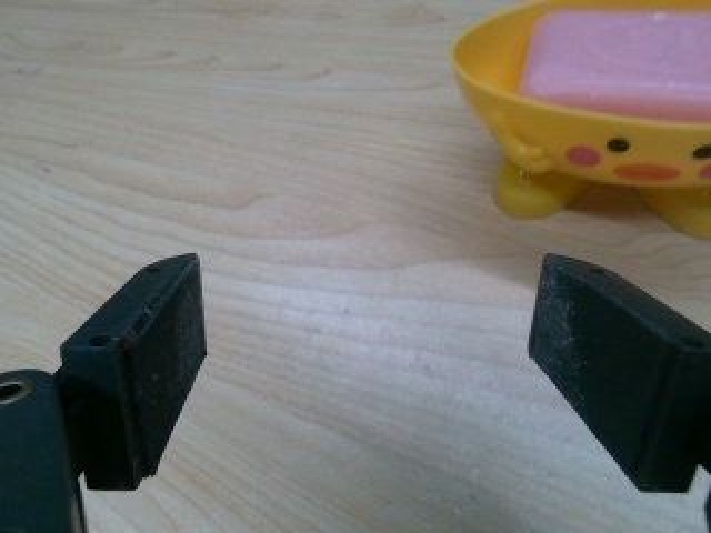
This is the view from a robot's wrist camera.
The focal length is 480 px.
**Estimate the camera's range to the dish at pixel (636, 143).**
5.5 inches

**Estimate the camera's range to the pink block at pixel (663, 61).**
5.9 inches

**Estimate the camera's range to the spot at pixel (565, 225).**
7.4 inches

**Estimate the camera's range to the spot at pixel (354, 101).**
9.9 inches

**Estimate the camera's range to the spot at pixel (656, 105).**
5.7 inches

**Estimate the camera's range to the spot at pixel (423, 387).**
6.2 inches

